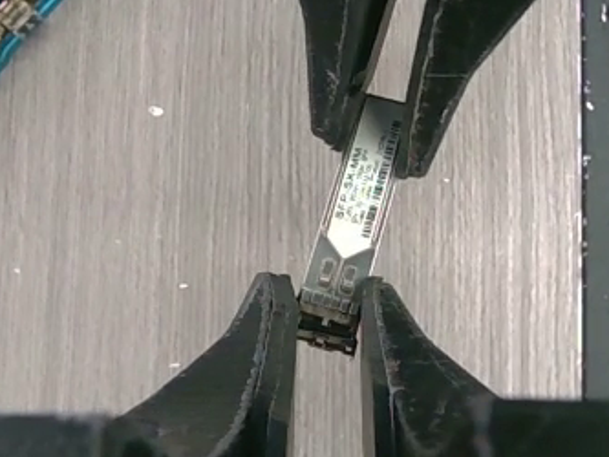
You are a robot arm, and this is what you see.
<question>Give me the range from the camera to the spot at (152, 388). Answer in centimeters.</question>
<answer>Close to 32.0 cm.</answer>
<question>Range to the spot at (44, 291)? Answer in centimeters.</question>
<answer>33.0 cm or so.</answer>
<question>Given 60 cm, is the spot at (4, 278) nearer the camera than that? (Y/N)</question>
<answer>Y</answer>
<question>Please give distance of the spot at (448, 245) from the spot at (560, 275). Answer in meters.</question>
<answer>0.049 m or so.</answer>
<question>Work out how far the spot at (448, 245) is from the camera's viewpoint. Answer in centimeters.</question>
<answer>About 30.8 cm.</answer>
